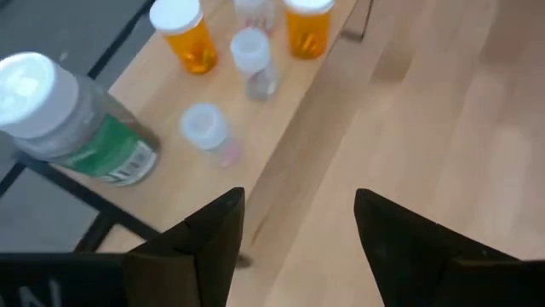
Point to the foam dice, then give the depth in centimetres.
not visible

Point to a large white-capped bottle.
(x=71, y=128)

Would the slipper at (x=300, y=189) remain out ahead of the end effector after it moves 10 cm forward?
no slipper in view

